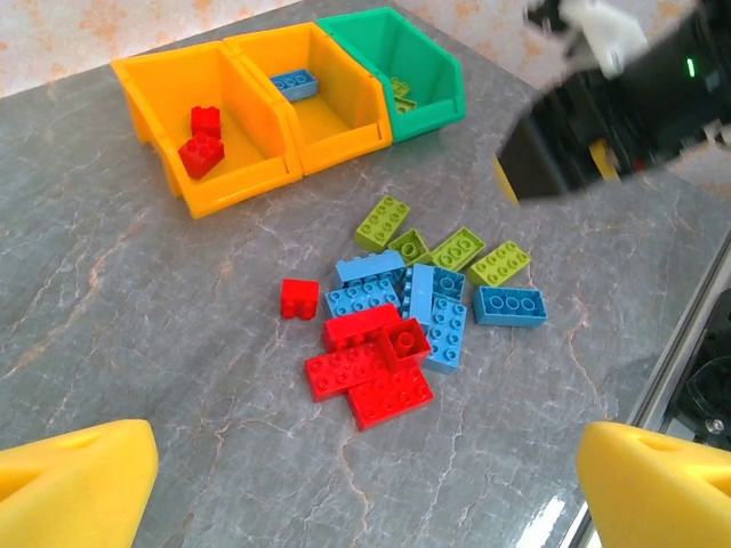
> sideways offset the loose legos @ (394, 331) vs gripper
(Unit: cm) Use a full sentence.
Lining my fingers up with the loose legos @ (394, 331) takes a sideways move of 2.4 centimetres right.
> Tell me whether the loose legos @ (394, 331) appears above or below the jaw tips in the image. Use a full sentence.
In the image, the loose legos @ (394, 331) is above the jaw tips.
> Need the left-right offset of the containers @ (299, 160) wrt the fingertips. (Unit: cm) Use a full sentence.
To be in line with the containers @ (299, 160), the fingertips should slide 6.9 centimetres left.
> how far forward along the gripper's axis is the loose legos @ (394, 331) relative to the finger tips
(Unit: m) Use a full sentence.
The approach-axis offset between the TCP and the loose legos @ (394, 331) is 0.248 metres.
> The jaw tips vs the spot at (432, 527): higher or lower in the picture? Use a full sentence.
In the picture, the jaw tips appear higher than the spot at (432, 527).
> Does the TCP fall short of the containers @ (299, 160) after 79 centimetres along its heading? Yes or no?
no
